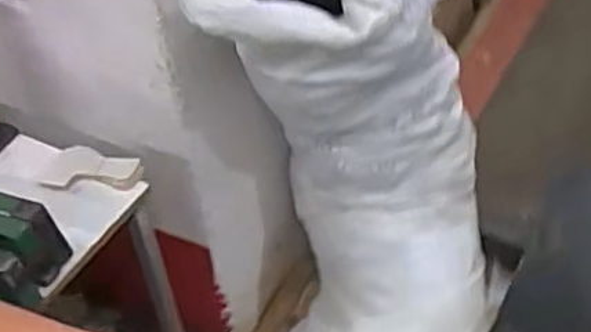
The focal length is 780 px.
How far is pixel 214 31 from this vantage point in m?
1.078

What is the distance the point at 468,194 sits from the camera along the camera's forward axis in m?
1.645

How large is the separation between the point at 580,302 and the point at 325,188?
949 millimetres

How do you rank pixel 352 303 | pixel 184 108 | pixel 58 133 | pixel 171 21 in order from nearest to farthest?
1. pixel 171 21
2. pixel 184 108
3. pixel 58 133
4. pixel 352 303

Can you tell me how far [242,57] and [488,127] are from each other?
1241 mm

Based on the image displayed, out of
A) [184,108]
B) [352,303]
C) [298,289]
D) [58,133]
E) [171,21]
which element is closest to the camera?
[171,21]

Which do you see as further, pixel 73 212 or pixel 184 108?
pixel 184 108

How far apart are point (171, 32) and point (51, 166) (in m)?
0.320

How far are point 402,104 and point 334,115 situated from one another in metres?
0.182

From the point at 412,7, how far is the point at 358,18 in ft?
0.473

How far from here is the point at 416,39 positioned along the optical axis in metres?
1.266

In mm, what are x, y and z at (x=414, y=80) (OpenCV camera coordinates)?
(224, -160, 1452)

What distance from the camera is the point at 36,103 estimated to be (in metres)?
1.494

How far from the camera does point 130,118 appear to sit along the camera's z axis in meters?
1.430

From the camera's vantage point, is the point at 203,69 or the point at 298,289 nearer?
the point at 203,69

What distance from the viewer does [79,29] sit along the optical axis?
135.1 cm

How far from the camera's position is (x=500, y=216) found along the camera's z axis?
5.863ft

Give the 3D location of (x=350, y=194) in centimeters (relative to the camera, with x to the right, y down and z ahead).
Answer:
(11.2, 5.7, 161.4)

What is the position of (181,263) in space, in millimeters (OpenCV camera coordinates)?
(-242, 205, 1655)

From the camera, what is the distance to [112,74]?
4.543 feet

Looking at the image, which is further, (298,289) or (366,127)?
(298,289)

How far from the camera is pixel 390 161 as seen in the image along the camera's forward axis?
1547 mm

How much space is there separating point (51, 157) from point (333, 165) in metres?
0.552
